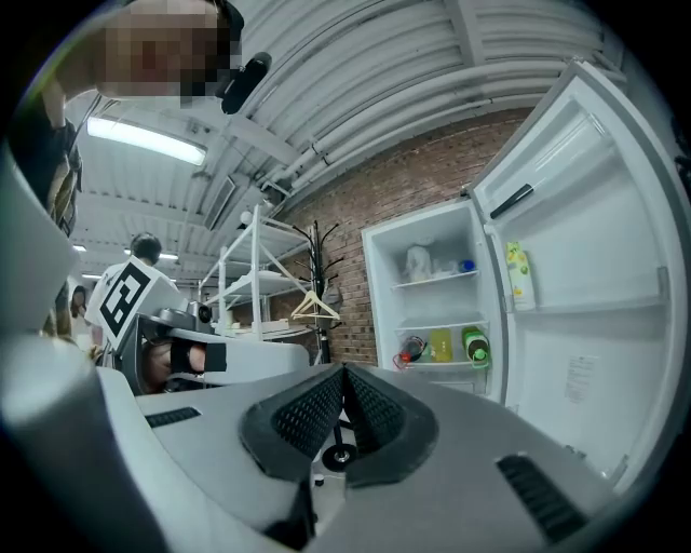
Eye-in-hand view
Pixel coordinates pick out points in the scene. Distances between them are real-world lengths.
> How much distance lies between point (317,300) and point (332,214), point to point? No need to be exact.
approx. 1013 mm
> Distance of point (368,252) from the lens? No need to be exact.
approx. 708 mm
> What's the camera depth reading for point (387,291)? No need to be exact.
approx. 745 mm
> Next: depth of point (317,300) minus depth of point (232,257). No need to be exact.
approx. -717 mm
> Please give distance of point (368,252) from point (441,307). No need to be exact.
approx. 571 mm
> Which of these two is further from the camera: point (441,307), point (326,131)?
point (326,131)
